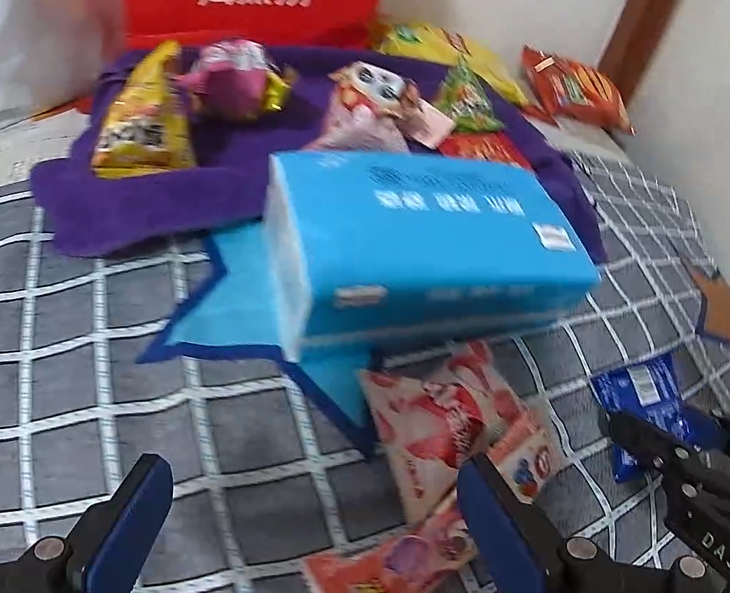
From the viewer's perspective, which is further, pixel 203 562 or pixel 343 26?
pixel 343 26

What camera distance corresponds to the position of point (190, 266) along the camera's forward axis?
20.7 cm

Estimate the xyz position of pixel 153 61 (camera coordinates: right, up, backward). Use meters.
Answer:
(-0.112, 0.136, -0.194)

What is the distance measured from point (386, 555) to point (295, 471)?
0.052m

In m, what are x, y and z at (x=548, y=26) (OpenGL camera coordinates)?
(0.284, 0.409, -0.512)

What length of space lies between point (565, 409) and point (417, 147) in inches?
8.32

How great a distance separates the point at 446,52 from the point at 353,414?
15.88 inches

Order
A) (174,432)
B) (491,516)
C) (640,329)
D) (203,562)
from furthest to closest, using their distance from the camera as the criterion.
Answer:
(640,329) > (174,432) > (203,562) > (491,516)

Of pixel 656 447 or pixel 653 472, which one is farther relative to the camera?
pixel 653 472

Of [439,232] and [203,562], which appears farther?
[439,232]

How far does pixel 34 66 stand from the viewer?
23.7 centimetres

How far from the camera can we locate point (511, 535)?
77mm

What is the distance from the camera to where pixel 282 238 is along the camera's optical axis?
0.185 metres

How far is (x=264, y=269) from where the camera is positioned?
21.7 cm

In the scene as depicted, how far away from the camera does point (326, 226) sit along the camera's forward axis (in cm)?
16.6

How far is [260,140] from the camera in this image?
28.5cm

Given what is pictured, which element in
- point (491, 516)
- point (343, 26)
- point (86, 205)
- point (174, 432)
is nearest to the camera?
point (491, 516)

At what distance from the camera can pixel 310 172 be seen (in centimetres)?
18.3

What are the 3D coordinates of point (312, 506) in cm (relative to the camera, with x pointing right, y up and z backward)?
(-1.9, -8.1, -15.2)

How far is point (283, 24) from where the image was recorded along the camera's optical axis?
1.070 feet

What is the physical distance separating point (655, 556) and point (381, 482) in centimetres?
17.4

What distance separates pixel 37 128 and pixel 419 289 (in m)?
0.334

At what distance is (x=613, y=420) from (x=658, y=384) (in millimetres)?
62
